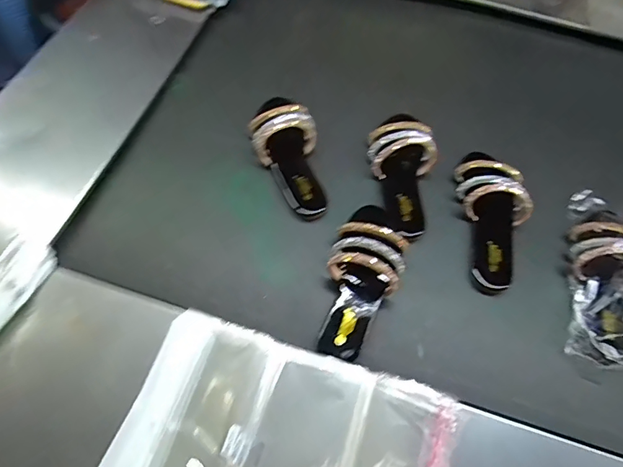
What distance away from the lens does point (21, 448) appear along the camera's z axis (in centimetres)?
52.3

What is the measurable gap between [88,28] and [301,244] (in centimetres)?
60.9

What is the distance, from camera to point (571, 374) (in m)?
0.631

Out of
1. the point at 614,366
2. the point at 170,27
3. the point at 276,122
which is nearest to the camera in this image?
the point at 614,366

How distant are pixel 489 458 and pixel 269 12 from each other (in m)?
0.895

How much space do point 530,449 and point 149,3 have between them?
996 mm

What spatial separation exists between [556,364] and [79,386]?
62.9cm

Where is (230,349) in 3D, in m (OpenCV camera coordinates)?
(-0.101, 0.144, 0.572)

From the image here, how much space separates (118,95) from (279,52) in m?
0.338

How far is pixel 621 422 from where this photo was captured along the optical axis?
1.991 ft

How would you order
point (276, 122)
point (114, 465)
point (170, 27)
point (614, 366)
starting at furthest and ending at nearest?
point (170, 27) > point (276, 122) > point (614, 366) > point (114, 465)

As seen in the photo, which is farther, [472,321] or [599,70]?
[599,70]

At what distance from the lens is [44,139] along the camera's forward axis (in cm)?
81.8

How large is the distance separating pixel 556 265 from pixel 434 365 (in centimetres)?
26.0

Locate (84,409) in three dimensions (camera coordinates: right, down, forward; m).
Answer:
(-0.274, 0.213, 0.556)

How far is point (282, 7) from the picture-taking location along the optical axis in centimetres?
97.4

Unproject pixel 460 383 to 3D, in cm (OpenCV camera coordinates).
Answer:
(20.0, 20.1, 61.4)

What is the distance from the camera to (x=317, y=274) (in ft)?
2.215

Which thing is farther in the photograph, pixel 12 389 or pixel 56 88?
pixel 56 88

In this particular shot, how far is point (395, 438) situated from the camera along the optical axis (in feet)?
1.760

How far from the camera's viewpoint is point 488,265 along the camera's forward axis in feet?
2.242

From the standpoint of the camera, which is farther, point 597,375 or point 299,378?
point 597,375

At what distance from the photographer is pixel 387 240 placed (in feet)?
2.149
